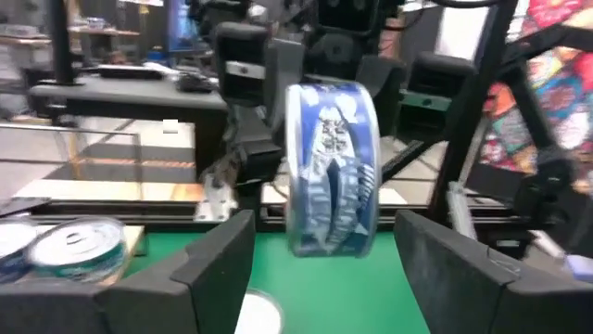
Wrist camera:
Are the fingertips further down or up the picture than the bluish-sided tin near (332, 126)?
down
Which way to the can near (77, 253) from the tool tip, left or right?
left
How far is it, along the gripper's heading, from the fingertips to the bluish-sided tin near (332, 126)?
17 mm
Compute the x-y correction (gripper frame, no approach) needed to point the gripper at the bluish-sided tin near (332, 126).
2 mm right, then 32 mm up
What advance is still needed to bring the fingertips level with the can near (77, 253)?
161 mm
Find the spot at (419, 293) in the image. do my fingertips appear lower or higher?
higher
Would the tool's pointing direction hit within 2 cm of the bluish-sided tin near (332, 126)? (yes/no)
no
